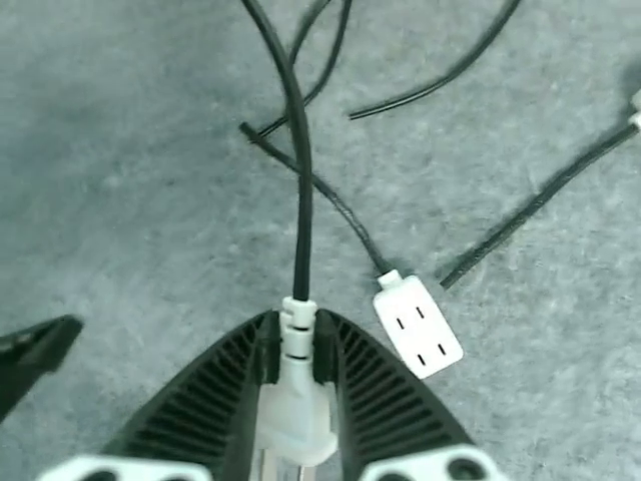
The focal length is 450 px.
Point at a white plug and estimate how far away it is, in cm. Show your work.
Location: (424, 340)
Opposite edges: (385, 274), (440, 369)
Span in the image = √((440 - 385)² + (369 - 274)²) = 110 px
True span ≈ 5.6 cm
Depth = focal length · true span / span in the image = 450 · 5.6 / 110 = 22.9 cm
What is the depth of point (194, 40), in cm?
27.3
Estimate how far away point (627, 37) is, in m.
0.233
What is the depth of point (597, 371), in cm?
23.6
